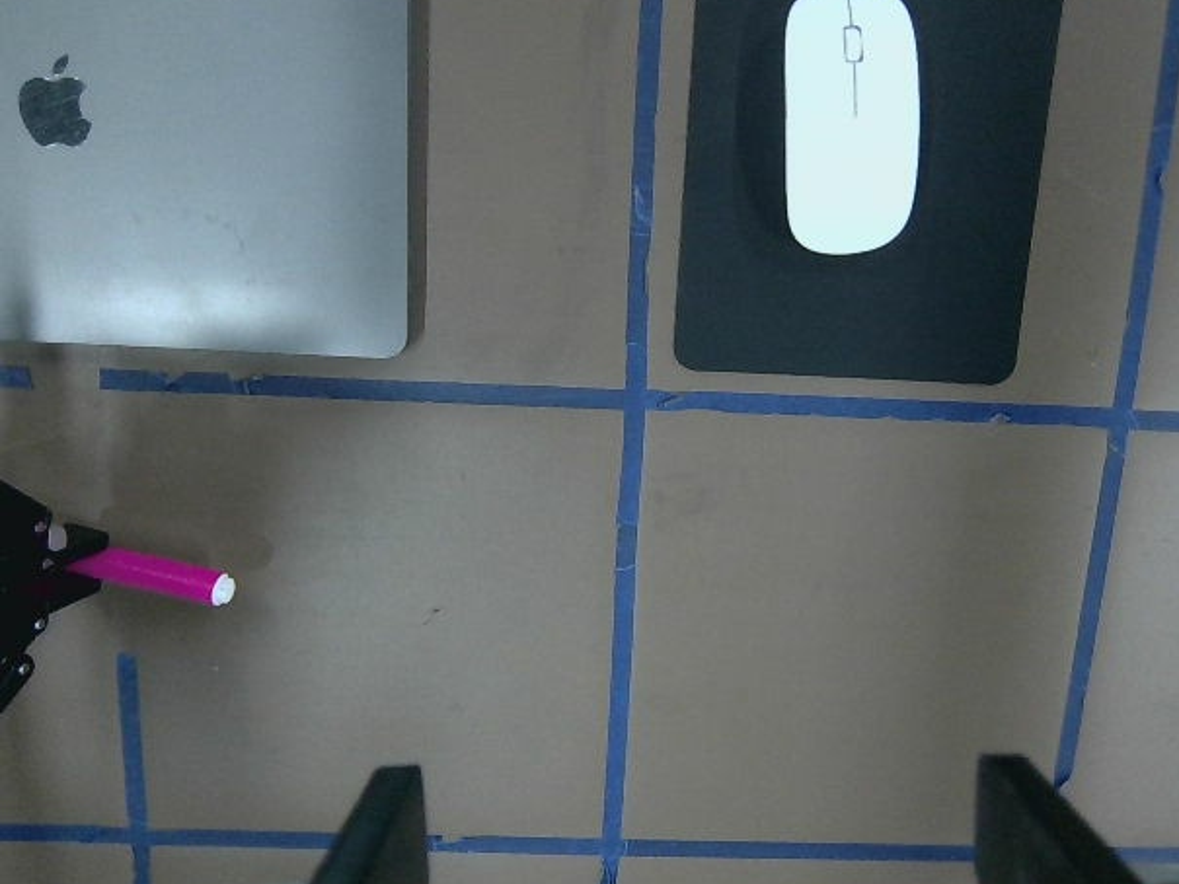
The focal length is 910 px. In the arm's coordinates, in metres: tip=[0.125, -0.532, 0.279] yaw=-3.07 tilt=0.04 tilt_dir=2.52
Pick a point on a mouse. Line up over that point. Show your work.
Mouse: at (850, 45)
Spot straight below the gripper: (635, 493)
Offset right in the picture ≈ 0.094 m
Offset up in the picture ≈ 0.196 m
Picture right, in the arm's axes = (cos(yaw), sin(yaw)) = (cos(-3.07), sin(-3.07)) = (-0.997, -0.072)
Picture up, in the arm's axes = (-sin(yaw), cos(yaw)) = (0.072, -0.997)
Move = offset right × picture right + offset up × picture up = 0.094 × (-0.997, -0.072) + 0.196 × (0.072, -0.997) = (-0.080, -0.202) m
Goal = tip + move = (0.125, -0.532) + (-0.080, -0.202) = (0.045, -0.734) m
Length of the move = √((-0.080)² + (-0.202)²) = 0.217 m
Lined up to begin with (within 0.02 m)? 0.217 ≥ 0.02, so no
